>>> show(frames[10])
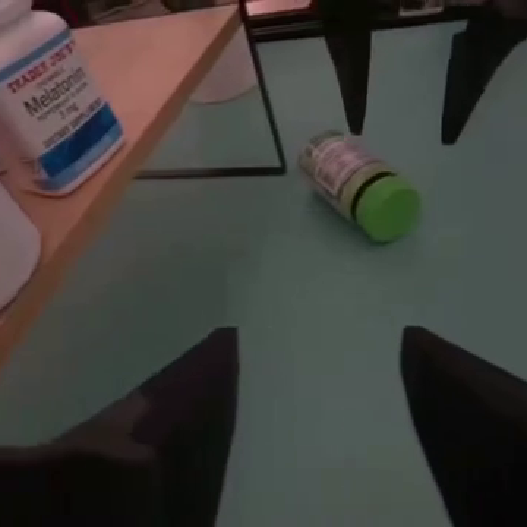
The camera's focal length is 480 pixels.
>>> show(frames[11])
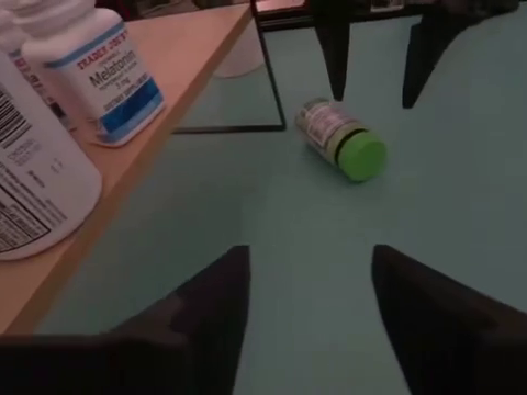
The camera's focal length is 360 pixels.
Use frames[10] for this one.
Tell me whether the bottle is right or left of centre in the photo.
Left
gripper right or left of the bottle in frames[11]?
Right
